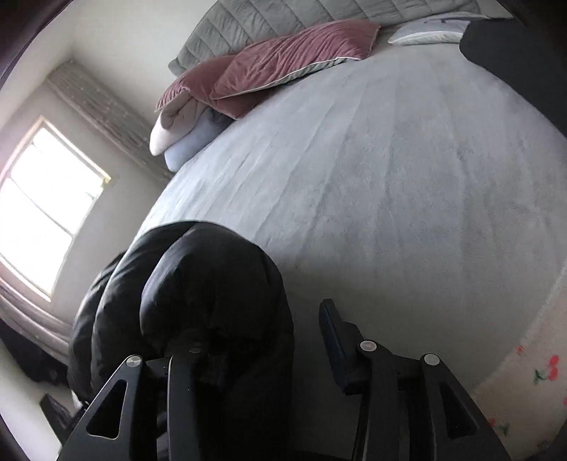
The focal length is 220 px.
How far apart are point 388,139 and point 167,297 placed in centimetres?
18.5

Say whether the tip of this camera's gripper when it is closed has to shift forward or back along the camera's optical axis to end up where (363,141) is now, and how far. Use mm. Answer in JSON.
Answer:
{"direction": "forward", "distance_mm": 38}

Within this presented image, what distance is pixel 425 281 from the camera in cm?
8.2

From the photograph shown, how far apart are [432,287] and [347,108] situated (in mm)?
243

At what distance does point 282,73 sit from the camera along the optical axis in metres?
0.560

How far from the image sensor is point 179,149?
954 mm

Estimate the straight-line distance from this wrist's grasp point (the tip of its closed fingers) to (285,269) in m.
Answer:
0.027

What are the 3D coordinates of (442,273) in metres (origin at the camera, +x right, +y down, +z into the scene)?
(0.070, 0.012, 0.078)

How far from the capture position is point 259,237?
187 mm

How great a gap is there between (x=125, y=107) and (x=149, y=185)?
2.891 ft

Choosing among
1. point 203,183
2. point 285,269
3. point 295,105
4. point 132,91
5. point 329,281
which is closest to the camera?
point 329,281

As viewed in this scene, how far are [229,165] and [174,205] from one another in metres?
0.275

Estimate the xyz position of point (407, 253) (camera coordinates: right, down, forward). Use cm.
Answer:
(6.0, 0.3, 9.5)

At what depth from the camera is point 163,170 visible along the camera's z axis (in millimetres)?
1691

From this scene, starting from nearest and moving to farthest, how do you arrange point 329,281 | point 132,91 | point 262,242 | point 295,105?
point 329,281 < point 262,242 < point 295,105 < point 132,91

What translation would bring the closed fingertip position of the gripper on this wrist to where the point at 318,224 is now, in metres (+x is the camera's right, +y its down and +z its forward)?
(0.022, -0.052, 0.018)

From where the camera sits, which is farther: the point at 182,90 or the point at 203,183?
the point at 182,90

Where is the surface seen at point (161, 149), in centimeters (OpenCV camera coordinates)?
(-68.2, -54.4, 98.5)

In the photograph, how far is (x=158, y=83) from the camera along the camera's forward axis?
1.154m

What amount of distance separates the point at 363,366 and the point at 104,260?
214.3 centimetres

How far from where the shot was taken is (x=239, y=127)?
23.77 inches

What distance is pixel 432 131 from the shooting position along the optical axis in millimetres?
120

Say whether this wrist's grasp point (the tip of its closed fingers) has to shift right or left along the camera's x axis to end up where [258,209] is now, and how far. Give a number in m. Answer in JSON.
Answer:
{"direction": "left", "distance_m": 0.027}

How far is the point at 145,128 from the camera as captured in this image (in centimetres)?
152.3

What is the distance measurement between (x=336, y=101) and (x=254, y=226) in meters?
0.230

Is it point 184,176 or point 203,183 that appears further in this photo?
point 184,176

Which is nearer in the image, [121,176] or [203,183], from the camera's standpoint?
[203,183]
